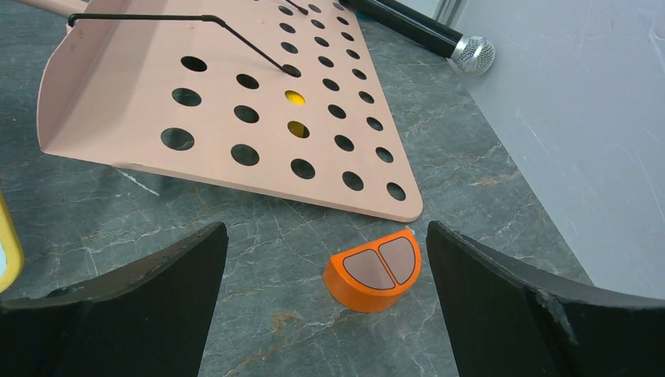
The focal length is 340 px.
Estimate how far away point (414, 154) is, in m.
0.339
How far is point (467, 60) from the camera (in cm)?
45.3
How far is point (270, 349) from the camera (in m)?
0.205
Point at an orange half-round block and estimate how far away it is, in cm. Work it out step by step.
Location: (370, 274)
Edge pixels: (331, 292), (420, 260)
Size in pixels = sqrt((420 - 331)^2 + (292 - 260)^2) = 95 px
Physical size: about 6.4 cm
Distance = focal length * physical size / size in pixels = 340 * 6.4 / 95 = 22.9 cm
